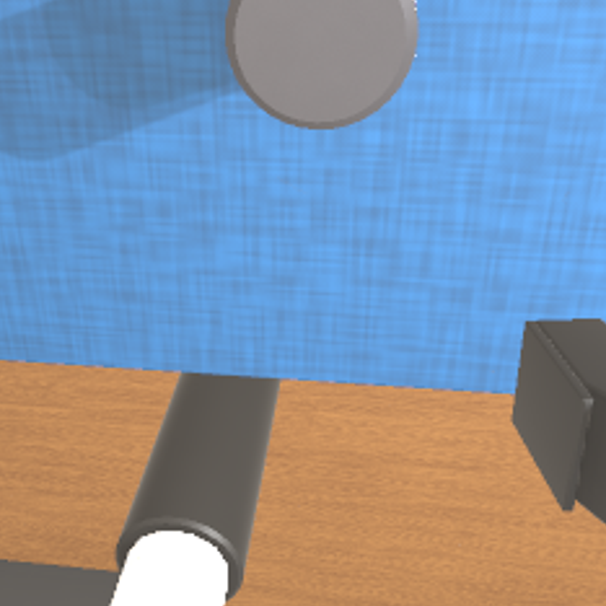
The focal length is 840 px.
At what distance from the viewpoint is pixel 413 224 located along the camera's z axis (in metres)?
0.451

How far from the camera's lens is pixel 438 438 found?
1.592 m

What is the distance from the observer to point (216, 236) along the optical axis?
1.522 ft

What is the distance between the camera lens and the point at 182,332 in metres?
0.498

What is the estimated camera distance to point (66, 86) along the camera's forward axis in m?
0.428

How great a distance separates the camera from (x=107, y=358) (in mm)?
512

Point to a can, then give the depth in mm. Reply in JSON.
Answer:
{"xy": [325, 19], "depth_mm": 283}
